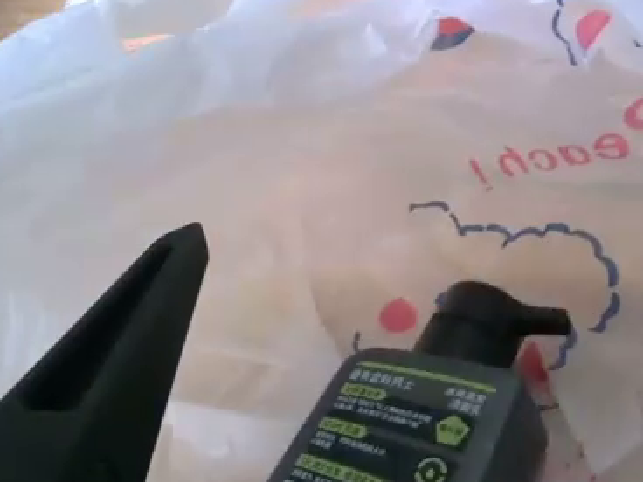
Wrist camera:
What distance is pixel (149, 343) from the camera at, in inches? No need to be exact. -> About 4in.
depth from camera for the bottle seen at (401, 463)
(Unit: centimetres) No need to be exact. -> About 14cm.
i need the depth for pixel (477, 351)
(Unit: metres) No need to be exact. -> About 0.17m.
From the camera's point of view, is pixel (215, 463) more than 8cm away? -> Yes.
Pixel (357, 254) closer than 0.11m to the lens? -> No.
